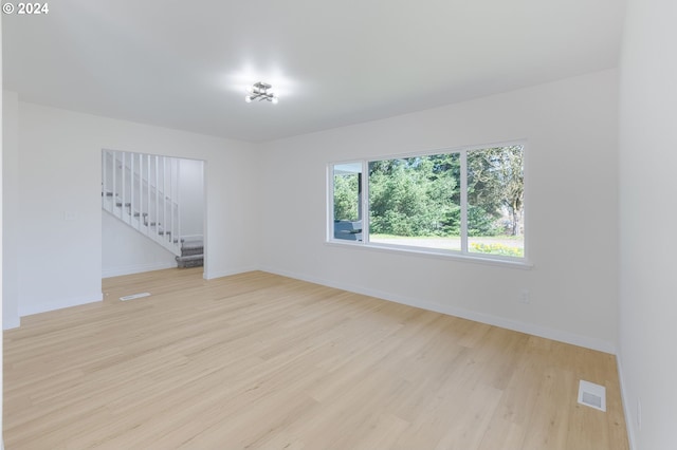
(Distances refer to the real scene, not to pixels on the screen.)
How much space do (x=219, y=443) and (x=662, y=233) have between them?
2.34m

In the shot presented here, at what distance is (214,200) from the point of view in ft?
18.4

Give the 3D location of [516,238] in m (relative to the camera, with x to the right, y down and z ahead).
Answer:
(1.94, 0.14, 3.36)

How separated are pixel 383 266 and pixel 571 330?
2.19m

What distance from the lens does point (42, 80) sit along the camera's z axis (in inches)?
120

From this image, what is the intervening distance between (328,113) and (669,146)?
11.5 feet

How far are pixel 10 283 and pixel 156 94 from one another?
265 cm

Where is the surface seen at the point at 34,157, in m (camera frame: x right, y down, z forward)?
(-3.69, -0.82, 3.74)

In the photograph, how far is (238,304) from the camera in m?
4.15

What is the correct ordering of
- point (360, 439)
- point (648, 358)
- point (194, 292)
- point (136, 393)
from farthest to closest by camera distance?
point (194, 292) → point (136, 393) → point (360, 439) → point (648, 358)

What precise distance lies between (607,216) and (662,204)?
2.01 m

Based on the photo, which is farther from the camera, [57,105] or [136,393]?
[57,105]

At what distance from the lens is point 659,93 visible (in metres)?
1.21

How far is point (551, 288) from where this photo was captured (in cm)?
307

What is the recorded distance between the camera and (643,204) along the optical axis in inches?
59.5

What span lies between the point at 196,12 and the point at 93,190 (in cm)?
345

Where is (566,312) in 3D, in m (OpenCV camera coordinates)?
(2.21, 0.85, 2.99)

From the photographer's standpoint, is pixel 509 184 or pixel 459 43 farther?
pixel 509 184

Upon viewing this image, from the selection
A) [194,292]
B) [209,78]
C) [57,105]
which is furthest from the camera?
[194,292]

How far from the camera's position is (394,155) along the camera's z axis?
4.30 metres

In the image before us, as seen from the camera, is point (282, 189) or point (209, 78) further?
point (282, 189)

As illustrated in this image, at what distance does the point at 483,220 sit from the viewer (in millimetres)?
3605

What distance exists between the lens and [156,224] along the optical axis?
6371mm
